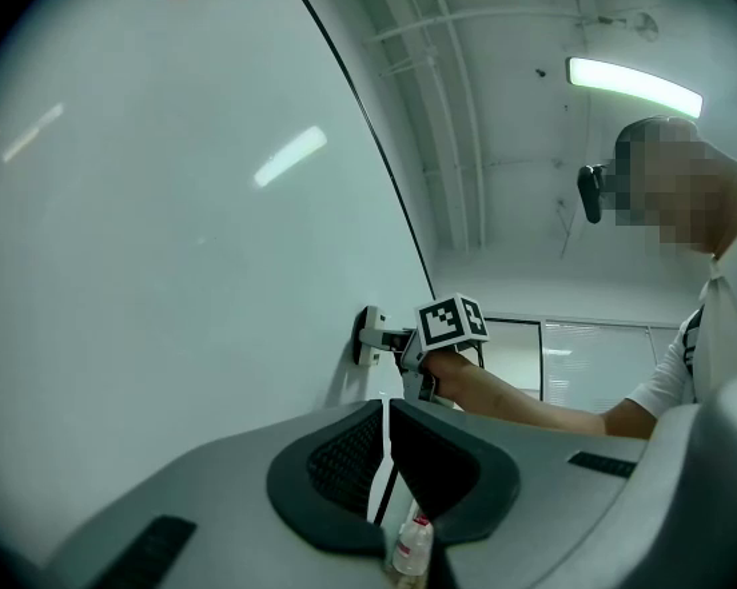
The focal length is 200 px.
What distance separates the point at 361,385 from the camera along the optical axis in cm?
38.1

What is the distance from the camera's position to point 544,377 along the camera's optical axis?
1286mm

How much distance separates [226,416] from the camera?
0.171 metres

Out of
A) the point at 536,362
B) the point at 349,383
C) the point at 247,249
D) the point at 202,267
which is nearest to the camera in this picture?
the point at 202,267

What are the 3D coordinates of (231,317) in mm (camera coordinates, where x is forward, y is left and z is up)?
(188, 142, -22)

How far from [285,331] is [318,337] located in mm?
59

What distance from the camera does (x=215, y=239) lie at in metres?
0.173

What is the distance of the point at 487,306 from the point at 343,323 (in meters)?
2.129

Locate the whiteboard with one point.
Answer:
[154, 233]

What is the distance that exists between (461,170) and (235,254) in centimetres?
240.4

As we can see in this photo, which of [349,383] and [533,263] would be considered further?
[533,263]

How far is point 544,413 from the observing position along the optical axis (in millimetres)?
166

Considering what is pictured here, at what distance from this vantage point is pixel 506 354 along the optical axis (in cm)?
166.6

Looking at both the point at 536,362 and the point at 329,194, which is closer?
the point at 329,194

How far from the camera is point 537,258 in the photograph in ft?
6.582

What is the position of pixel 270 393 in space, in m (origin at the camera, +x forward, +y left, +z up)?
(0.220, 0.122, -0.120)

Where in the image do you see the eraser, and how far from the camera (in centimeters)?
(374, 318), 36.2 centimeters

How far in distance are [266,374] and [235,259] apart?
0.135 m

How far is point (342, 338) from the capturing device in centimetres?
33.8
